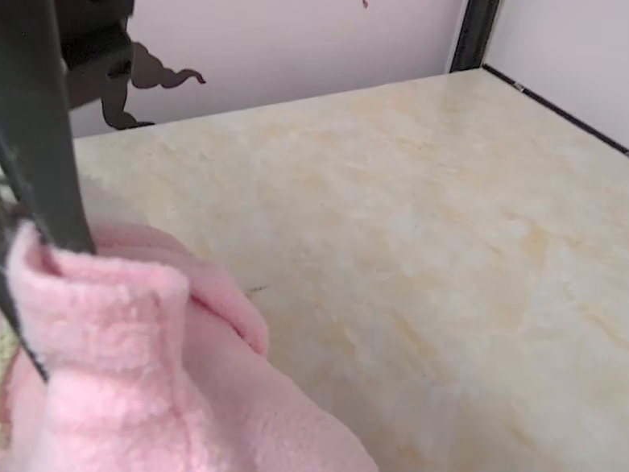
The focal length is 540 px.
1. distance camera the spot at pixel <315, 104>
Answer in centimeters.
Approximately 69.8 centimeters.
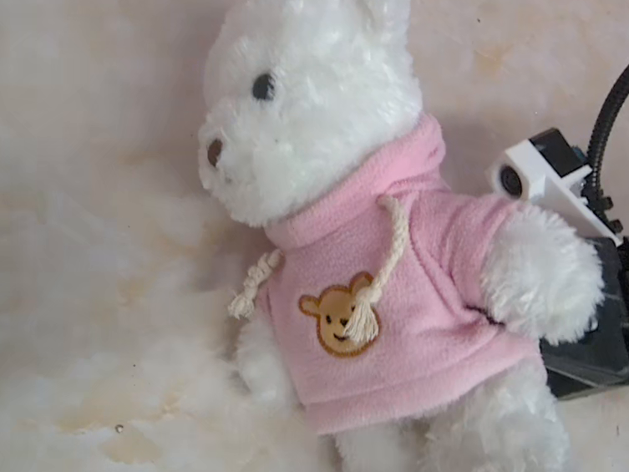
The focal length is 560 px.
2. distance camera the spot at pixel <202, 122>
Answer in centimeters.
Approximately 35.1 centimeters.
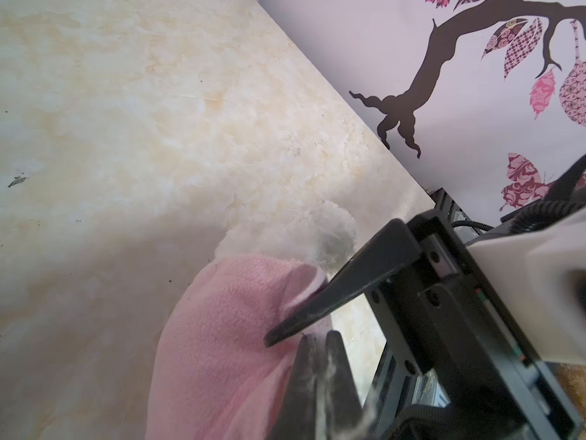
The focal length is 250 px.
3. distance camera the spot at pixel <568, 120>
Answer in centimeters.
Approximately 41.9 centimeters.
